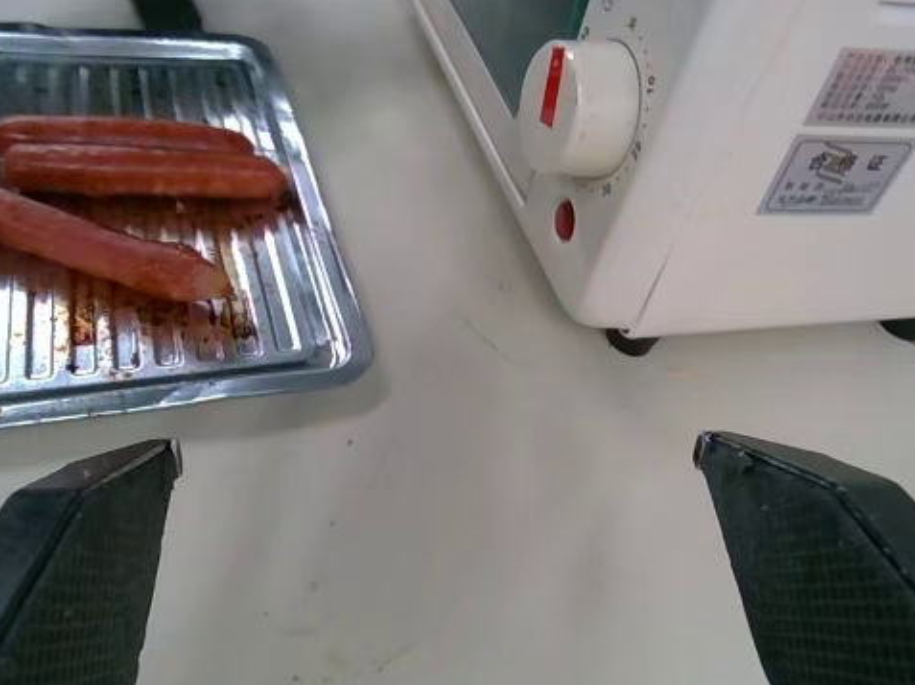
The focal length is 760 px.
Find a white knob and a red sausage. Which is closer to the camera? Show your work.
White knob: pixel (578, 119), depth ≈ 20.8 cm
Red sausage: pixel (164, 271), depth ≈ 23.7 cm
Depths: 20.8 < 23.7
Answer: white knob
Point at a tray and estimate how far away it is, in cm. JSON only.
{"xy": [6, 338], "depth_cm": 23.1}
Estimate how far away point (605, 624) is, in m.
0.20
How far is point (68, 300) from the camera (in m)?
0.24
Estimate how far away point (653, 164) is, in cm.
20.5
